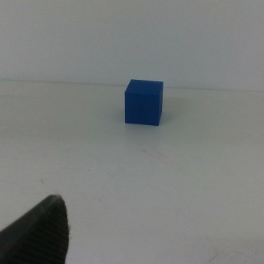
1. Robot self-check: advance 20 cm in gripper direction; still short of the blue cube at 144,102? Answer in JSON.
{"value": true}
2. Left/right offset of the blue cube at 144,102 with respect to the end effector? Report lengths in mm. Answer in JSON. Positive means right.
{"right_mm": -24}
